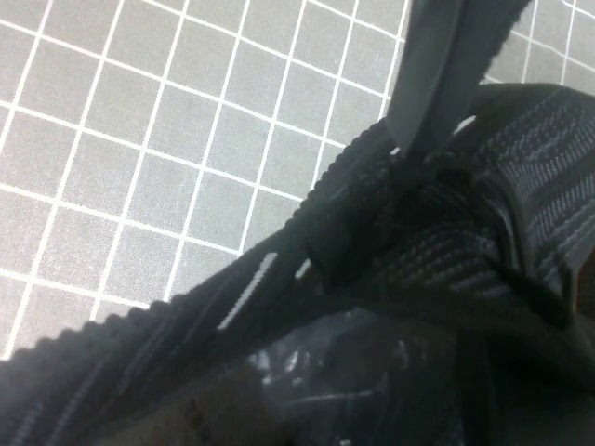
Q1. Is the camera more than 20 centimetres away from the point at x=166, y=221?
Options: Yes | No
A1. Yes

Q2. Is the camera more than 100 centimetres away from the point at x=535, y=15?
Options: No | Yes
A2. No

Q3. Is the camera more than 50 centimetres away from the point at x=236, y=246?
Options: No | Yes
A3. No

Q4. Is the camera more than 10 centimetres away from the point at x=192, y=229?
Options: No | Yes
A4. Yes

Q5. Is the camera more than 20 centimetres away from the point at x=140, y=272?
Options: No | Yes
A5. Yes

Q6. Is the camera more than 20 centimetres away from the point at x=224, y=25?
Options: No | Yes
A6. Yes

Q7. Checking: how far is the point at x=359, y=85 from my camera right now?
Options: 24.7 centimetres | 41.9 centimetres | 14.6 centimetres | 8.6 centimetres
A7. 41.9 centimetres

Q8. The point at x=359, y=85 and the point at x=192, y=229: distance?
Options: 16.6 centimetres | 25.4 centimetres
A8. 16.6 centimetres

